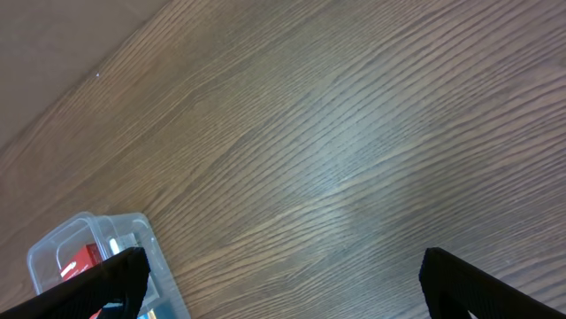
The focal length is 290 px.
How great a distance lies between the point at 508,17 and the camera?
1.014 feet

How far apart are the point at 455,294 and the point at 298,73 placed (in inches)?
13.43

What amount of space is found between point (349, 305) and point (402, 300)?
6.2 cm

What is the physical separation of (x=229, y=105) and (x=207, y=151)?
0.07 meters

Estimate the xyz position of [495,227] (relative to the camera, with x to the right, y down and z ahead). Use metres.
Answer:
(0.232, 0.074, 0.306)

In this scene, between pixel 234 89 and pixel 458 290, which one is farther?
pixel 234 89

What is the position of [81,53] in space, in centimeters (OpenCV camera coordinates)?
(-32.1, -16.9, 45.9)

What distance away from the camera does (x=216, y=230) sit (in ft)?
1.35

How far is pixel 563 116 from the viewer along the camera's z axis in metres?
0.29

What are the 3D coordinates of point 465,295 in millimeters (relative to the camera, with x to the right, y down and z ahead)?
(46, 34, 71)

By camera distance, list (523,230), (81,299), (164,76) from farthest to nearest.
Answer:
(164,76) → (523,230) → (81,299)

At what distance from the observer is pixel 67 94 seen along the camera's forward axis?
0.51 m

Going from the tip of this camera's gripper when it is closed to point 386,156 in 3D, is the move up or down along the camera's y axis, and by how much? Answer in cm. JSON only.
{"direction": "up", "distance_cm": 3.7}

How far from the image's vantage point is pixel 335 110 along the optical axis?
0.36 m

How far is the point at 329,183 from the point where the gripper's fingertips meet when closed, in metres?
0.28

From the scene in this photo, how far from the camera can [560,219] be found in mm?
290

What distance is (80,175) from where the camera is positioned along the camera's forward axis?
0.50m

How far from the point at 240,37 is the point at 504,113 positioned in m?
0.34

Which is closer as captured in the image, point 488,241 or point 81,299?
point 81,299

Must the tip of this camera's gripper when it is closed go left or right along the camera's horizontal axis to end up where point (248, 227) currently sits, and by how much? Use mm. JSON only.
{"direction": "left", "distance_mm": 45}

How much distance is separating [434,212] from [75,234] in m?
0.46

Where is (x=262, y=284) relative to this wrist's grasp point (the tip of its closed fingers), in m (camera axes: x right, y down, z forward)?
(-0.024, 0.136, 0.293)

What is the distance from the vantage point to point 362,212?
1.149ft

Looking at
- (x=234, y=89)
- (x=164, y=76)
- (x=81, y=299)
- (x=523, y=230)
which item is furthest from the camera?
(x=164, y=76)

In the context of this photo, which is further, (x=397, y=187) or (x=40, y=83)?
(x=40, y=83)

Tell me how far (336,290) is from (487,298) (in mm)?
323

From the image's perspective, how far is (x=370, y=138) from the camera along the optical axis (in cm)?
35.0
